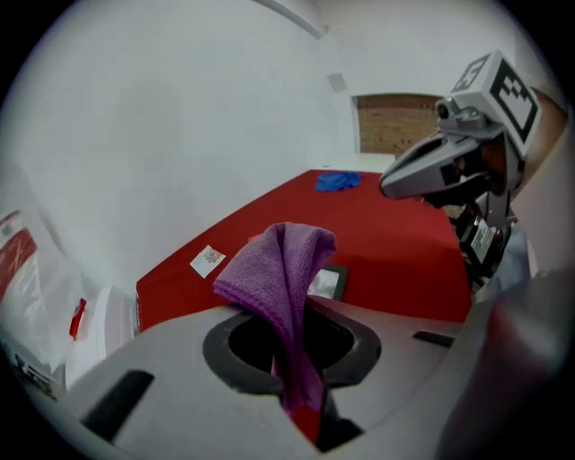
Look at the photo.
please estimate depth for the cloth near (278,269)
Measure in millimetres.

94 mm

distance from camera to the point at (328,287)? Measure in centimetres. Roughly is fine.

23 cm

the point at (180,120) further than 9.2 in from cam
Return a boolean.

True

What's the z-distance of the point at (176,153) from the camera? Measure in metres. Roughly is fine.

0.36 m

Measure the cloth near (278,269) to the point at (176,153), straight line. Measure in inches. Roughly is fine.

22 in

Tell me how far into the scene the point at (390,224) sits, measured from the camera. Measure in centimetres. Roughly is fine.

34 cm

